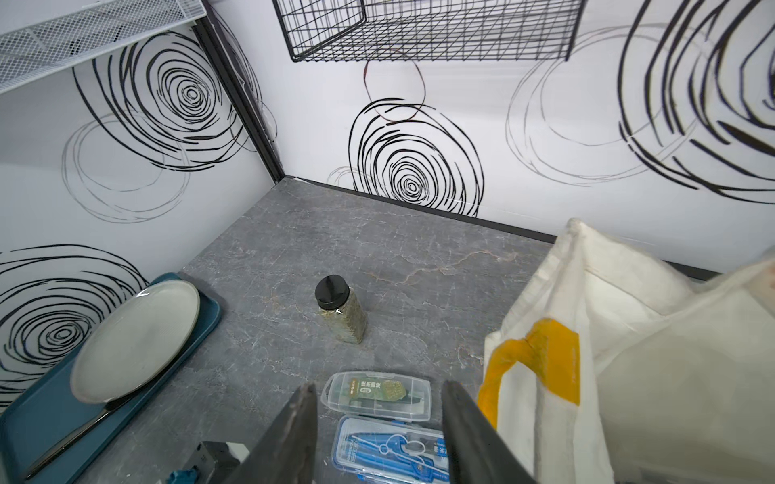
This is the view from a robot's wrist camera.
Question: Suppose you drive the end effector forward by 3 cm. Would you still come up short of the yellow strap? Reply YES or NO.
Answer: YES

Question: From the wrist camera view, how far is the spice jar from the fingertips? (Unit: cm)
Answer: 25.7 cm

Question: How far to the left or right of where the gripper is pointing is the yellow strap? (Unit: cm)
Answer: Right: 9.5 cm

